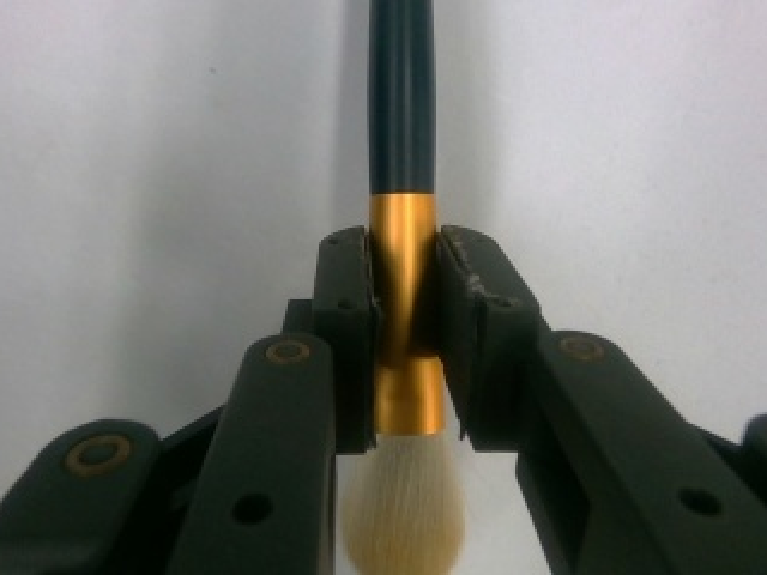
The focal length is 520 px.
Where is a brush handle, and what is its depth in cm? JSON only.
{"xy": [413, 29], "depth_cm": 8.8}
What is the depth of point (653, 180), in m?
0.12
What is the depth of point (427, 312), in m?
0.09
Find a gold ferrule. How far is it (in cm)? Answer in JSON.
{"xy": [403, 214], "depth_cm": 8.9}
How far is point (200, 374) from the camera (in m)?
0.13
